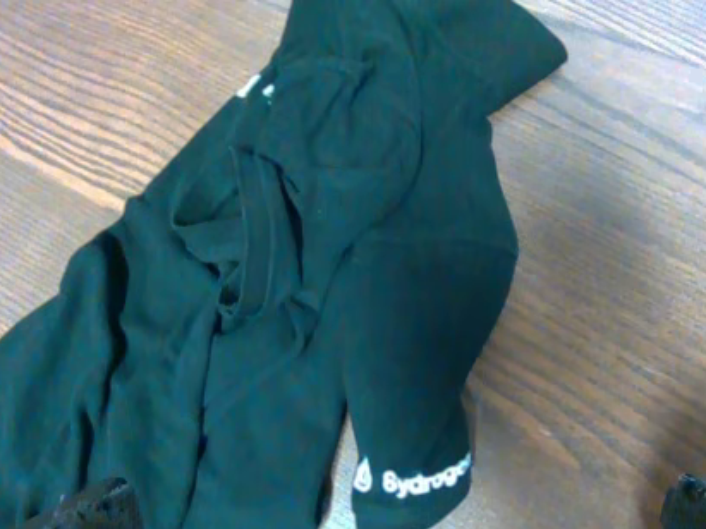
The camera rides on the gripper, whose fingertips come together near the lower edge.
Q1. Camera-to-cloth seen at (284, 294) range?
A1. 29.9 centimeters

